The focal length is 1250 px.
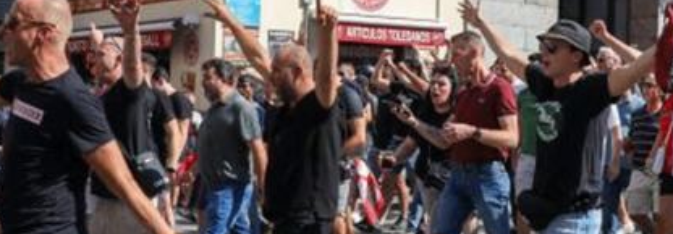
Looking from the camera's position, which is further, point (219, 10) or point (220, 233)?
point (220, 233)

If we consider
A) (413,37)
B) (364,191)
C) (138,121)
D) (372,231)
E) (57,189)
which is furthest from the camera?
(413,37)

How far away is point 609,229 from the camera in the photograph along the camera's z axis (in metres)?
10.3

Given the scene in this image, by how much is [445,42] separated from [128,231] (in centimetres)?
1282

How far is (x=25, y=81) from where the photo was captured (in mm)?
4469

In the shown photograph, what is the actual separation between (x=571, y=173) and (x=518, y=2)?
14.6 m

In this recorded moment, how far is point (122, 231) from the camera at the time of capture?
6.19m

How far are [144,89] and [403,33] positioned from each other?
40.7 ft

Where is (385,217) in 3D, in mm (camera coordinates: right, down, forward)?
(561, 1146, 14329)

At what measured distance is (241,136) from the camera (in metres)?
7.81

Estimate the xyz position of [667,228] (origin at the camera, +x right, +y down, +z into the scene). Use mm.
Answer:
(2459, 833, 9505)

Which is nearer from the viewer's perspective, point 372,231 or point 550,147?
point 550,147

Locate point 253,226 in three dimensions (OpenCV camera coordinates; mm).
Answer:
(-687, 908, 10266)

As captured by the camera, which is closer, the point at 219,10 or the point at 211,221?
the point at 219,10

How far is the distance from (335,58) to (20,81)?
1459mm

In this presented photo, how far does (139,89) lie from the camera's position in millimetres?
6777

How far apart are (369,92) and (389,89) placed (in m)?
1.98

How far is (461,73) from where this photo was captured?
751cm

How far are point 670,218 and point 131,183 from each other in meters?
6.12

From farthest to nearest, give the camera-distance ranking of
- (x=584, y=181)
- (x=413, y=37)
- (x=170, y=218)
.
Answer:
(x=413, y=37) > (x=170, y=218) > (x=584, y=181)

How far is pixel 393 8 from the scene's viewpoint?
19.3 metres

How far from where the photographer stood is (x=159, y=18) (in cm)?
1939

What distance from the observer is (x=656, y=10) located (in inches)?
815
